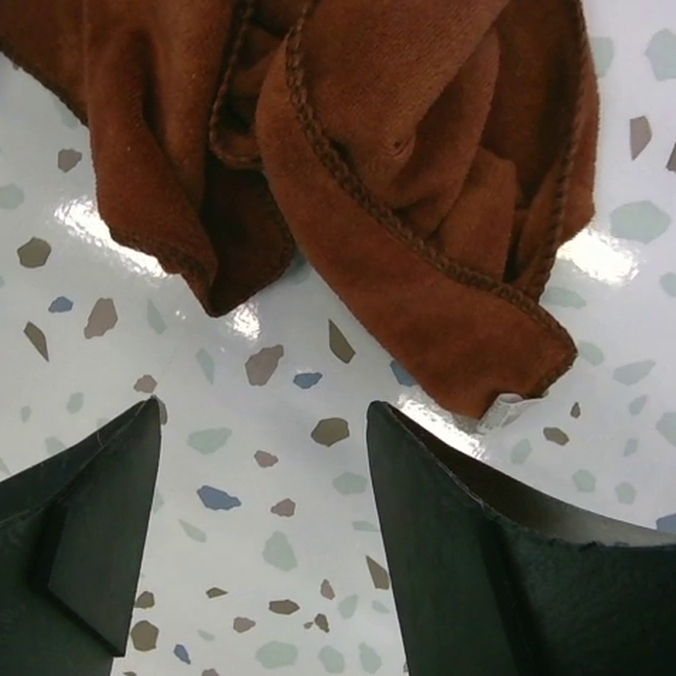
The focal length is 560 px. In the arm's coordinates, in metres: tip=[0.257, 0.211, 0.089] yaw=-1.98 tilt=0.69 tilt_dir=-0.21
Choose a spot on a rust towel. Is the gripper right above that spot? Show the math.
Rust towel: at (417, 133)
Spot straight below the gripper: (296, 354)
Offset right in the picture ~ 0.040 m
Offset up in the picture ~ 0.076 m
Picture right, in the arm's axes = (cos(yaw), sin(yaw)) = (cos(-1.98), sin(-1.98)) = (-0.398, -0.917)
Picture up, in the arm's axes = (-sin(yaw), cos(yaw)) = (0.917, -0.398)
Move = offset right * picture right + offset up * picture up = 0.040 * (-0.398, -0.917) + 0.076 * (0.917, -0.398) = (0.054, -0.067) m
Goal = tip + move = (0.257, 0.211) + (0.054, -0.067) = (0.311, 0.144) m
Length of the move = sqrt(0.054**2 + (-0.067)**2) = 0.086 m
Lined up (within 0.02 m)? 0.086 >= 0.02, so no
